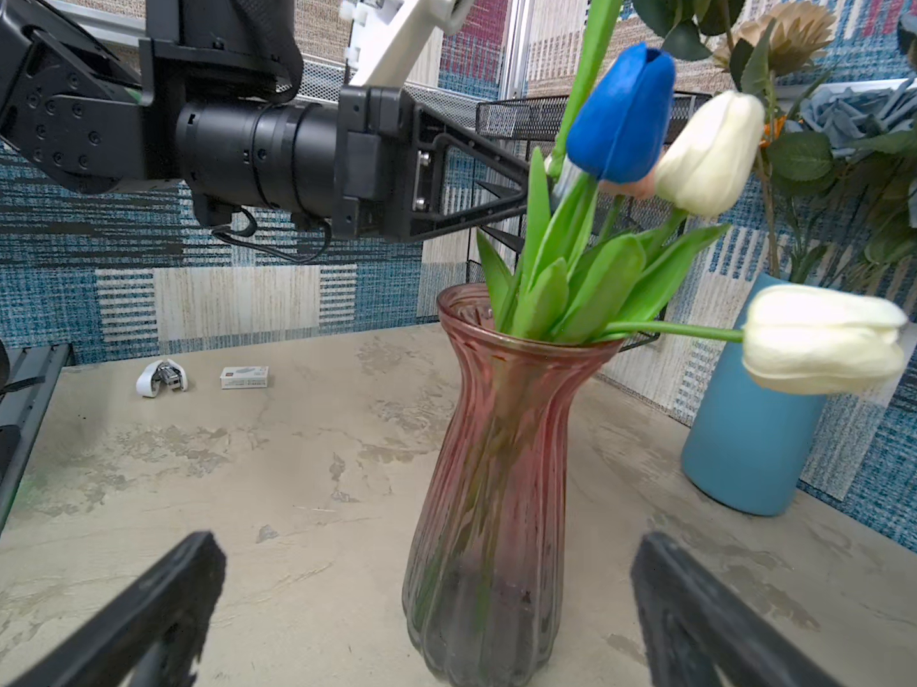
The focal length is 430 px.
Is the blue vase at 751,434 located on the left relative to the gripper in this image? Nope
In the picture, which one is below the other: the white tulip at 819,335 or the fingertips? The fingertips
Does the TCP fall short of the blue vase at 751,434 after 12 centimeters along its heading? Yep
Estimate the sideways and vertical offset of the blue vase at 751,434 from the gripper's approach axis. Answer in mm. 312 millimeters right, 191 millimeters down
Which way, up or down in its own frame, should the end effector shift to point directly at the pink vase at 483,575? Down
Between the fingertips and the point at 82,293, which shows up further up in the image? The point at 82,293
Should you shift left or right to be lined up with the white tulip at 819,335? Right
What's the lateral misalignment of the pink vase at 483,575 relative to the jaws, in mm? 33 millimeters right
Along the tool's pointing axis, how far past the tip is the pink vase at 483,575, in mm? Around 93 millimeters
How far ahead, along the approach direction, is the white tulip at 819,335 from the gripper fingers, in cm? Around 6.1 centimeters
